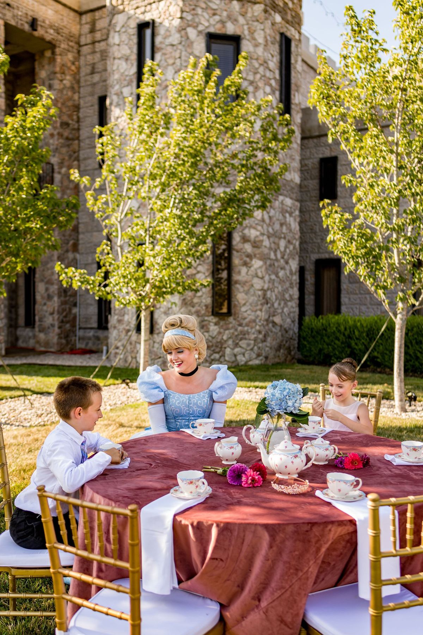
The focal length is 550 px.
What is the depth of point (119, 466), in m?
2.760
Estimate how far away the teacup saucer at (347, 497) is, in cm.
224.8
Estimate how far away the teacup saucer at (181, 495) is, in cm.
230.1
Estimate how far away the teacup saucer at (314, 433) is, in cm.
353.3
